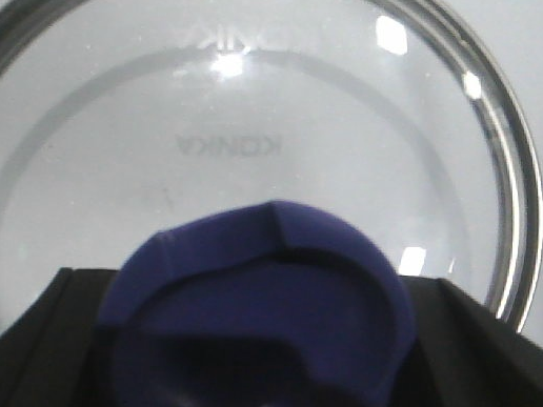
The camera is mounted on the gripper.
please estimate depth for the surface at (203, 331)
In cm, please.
8.1 centimeters.
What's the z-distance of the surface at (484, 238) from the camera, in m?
0.186 meters.
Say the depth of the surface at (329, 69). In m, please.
0.169 meters.
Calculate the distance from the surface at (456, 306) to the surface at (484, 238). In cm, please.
9.7 centimeters.
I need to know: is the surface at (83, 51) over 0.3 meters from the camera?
No.
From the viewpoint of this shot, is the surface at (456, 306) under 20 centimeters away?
Yes.
